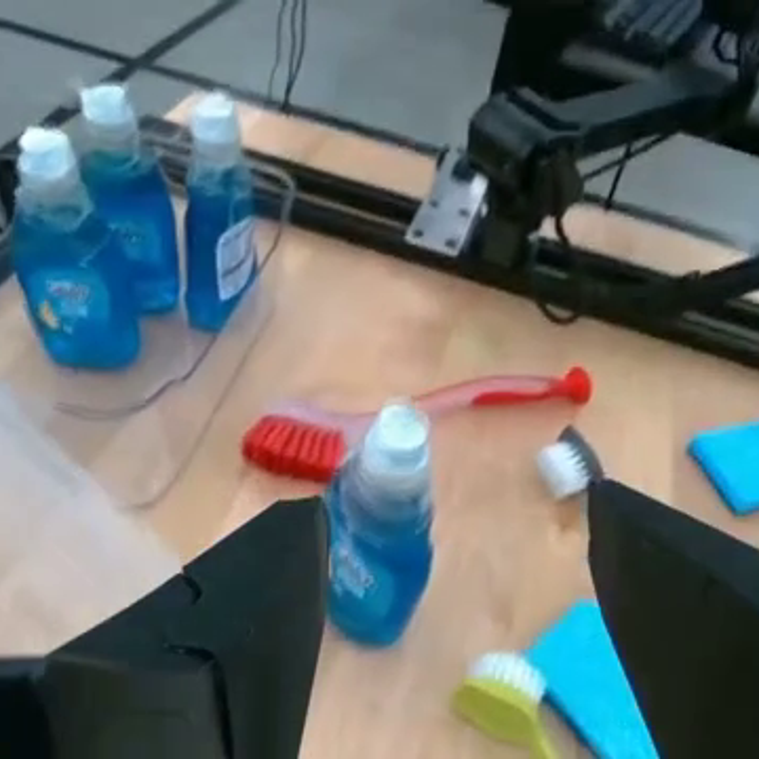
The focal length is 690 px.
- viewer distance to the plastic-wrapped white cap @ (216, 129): 42.6 centimeters
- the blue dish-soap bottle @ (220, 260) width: 4.6 centimeters
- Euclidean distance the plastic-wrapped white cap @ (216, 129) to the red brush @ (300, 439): 20.2 centimeters
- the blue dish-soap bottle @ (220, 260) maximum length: 17.0 centimeters
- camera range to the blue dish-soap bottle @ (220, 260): 48.3 centimeters
